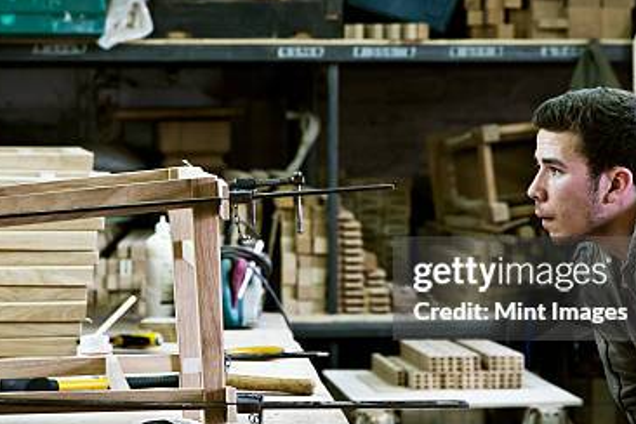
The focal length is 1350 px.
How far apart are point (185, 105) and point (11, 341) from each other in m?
3.64

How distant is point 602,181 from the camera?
2.94 metres

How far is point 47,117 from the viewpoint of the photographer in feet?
22.1

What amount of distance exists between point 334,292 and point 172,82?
1.69m

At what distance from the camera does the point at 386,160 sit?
277 inches

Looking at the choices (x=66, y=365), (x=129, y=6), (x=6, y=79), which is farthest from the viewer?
(x=6, y=79)

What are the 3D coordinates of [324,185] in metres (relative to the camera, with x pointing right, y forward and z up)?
(0.03, 5.98, 0.12)

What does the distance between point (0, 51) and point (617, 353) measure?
10.5 feet

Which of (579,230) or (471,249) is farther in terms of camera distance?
(471,249)

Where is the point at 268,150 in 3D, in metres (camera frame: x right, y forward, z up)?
(-0.25, 6.90, 0.32)

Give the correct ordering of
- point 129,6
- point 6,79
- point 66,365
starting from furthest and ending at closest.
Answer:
point 6,79
point 129,6
point 66,365

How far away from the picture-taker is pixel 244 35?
563 centimetres

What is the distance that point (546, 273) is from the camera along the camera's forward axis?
503 centimetres

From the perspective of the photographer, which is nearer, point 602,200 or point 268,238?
point 602,200

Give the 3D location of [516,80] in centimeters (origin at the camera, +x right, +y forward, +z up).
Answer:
(105, 712, 69)

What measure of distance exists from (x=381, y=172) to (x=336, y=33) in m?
1.49

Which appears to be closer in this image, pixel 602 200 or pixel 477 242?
pixel 602 200

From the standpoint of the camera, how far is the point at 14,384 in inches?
107

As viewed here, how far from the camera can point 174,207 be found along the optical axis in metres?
2.45

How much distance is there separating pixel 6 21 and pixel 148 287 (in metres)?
1.45

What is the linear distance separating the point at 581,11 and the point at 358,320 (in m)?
1.63

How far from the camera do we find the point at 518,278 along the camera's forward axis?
5.53 m

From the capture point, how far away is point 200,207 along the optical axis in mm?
2490
